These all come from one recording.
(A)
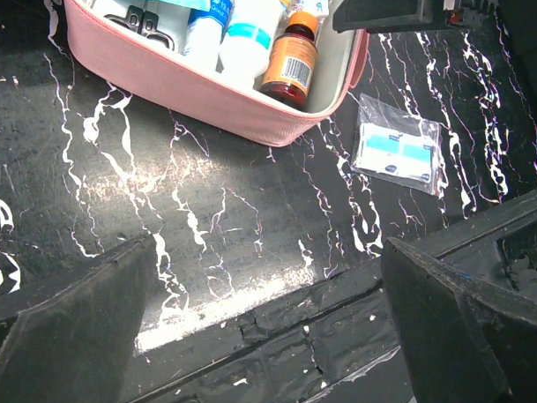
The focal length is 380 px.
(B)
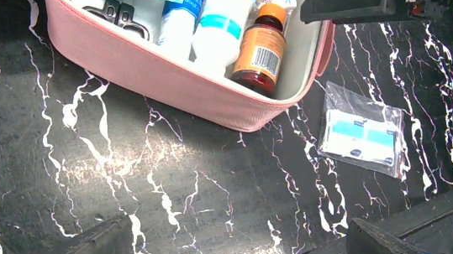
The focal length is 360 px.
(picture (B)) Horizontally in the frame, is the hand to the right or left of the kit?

Right.

